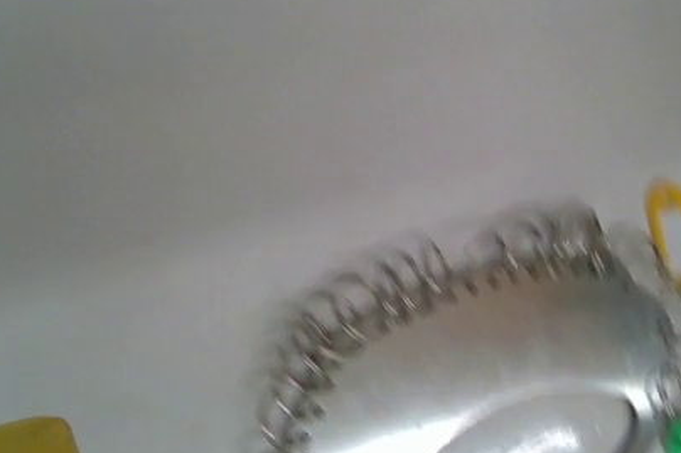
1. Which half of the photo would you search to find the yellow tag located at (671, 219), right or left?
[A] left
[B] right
B
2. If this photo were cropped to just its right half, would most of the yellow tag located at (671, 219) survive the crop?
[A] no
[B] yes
B
